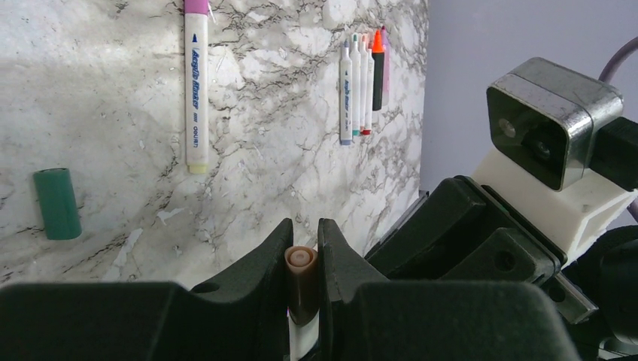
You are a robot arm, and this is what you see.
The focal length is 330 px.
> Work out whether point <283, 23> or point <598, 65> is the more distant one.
point <598, 65>
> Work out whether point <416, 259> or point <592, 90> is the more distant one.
point <416, 259>
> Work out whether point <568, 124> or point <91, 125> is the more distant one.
point <91, 125>
